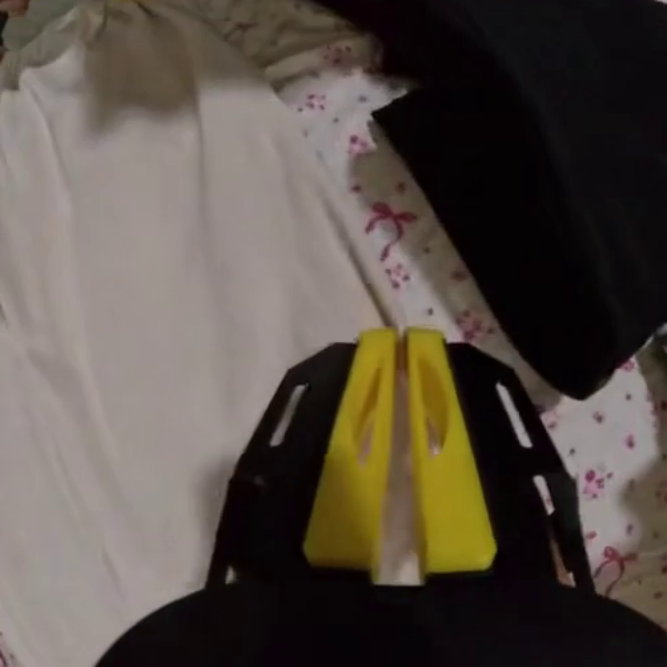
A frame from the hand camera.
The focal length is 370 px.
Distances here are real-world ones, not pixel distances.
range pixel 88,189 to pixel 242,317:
24.1 centimetres.
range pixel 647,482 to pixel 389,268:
26.1 centimetres.
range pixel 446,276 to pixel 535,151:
11.2 centimetres.
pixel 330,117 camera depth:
29.7 centimetres.
